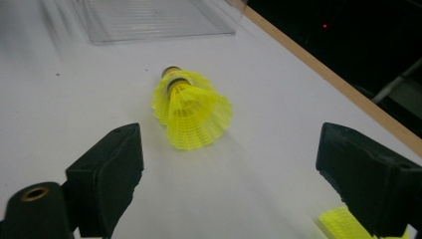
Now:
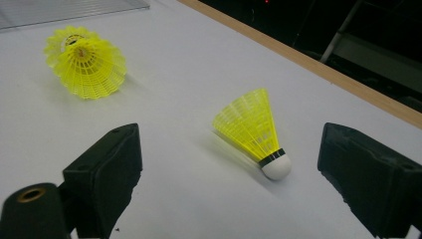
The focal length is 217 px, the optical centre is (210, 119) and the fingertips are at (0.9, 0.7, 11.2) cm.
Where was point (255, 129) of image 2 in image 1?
out of view
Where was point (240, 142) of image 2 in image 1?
out of view
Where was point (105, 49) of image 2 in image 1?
[211, 98]
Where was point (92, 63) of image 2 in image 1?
[189, 104]
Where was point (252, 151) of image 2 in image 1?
out of view
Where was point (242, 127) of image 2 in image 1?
out of view
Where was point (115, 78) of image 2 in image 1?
[212, 129]
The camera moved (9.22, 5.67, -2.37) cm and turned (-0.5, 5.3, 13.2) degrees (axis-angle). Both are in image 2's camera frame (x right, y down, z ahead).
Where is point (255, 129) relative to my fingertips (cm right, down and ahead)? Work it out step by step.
Same point in image 1: out of view, so can't triangulate
Depth ≈ 19.5 cm
Right of the camera = (x - centre x) * depth / focal length = (255 - 210) * 19.5 / 217 = 4.0 cm
Down from the camera = (y - centre y) * depth / focal length = (129 - 119) * 19.5 / 217 = 0.9 cm
Offset = (right, down, depth) - fingertips = (4.0, 0.9, 19.5) - (0.9, 0.7, 11.2) = (3.1, 0.2, 8.3) cm
Would the fingertips close on that exact spot? no
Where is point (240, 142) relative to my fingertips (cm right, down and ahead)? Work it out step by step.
Same point in image 1: out of view, so can't triangulate
Depth ≈ 20.4 cm
Right of the camera = (x - centre x) * depth / focal length = (240 - 210) * 20.4 / 217 = 2.8 cm
Down from the camera = (y - centre y) * depth / focal length = (142 - 119) * 20.4 / 217 = 2.2 cm
Offset = (right, down, depth) - fingertips = (2.8, 2.2, 20.4) - (0.9, 0.7, 11.2) = (1.9, 1.5, 9.2) cm
Would the fingertips close on that exact spot? no
